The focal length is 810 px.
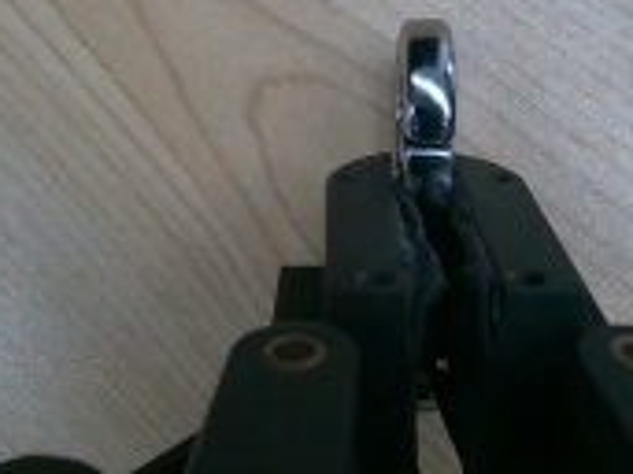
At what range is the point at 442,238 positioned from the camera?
9.1 cm

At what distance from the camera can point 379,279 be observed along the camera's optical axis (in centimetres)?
8.0

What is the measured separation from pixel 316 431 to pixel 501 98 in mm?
65

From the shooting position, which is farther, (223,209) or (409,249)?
(223,209)

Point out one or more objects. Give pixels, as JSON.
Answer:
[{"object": "metal ring", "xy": [420, 87]}]

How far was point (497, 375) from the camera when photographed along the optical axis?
0.256 ft

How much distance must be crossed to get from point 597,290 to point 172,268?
0.06 meters

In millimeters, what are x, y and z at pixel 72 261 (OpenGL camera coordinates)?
(-34, -3, -116)

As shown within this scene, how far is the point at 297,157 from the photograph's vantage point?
113 mm

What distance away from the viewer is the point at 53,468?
2.50 inches

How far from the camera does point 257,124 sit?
0.373ft

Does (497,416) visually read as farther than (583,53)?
No

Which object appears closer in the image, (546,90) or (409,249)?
(409,249)

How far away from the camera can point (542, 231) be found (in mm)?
82

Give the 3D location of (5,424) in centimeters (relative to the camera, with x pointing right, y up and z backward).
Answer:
(-4.3, -2.6, -11.7)

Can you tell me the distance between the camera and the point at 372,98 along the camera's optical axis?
11.3 centimetres

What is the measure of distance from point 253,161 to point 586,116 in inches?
1.86
